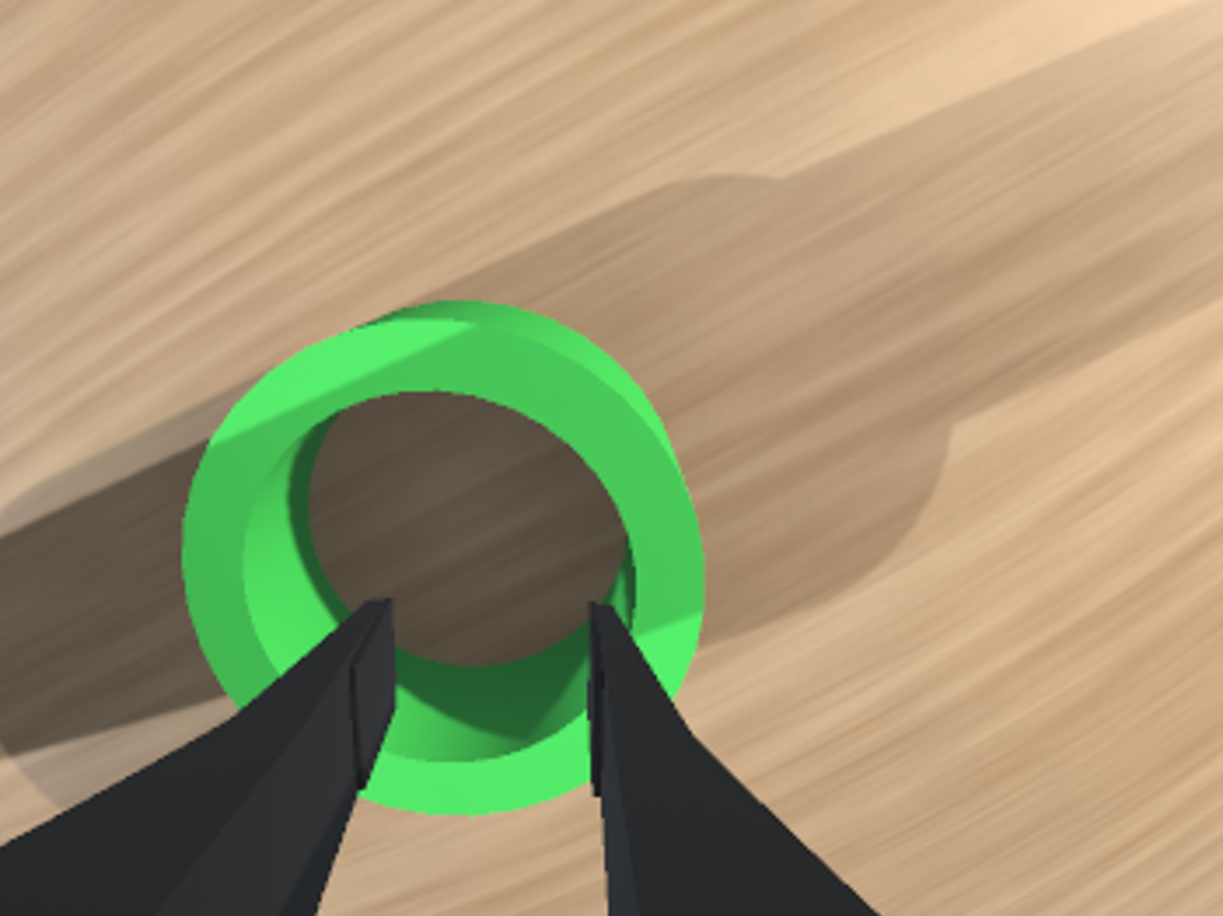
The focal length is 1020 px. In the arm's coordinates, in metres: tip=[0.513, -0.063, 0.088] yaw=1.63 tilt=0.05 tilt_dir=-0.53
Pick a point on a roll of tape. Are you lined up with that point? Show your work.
Roll of tape: pixel (291, 599)
Where the gripper would land: (530, 490)
Offset right in the image ≈ -0.050 m
Offset up in the image ≈ -0.020 m
Image right, in the arm's axes = (cos(yaw), sin(yaw)) = (cos(1.63), sin(1.63)) = (-0.059, 0.998)
Image up, in the arm's axes = (-sin(yaw), cos(yaw)) = (-0.998, -0.059)
Move = offset right · image right + offset up · image up = -0.050 · (-0.059, 0.998) + (-0.020) · (-0.998, -0.059) = (0.023, -0.049) m
Goal = tip + move = (0.513, -0.063) + (0.023, -0.049) = (0.536, -0.112) m
Distance to move = √(0.023² + (-0.049)²) = 0.054 m
Lined up (within 0.02 m)? 0.054 ≥ 0.02, so no
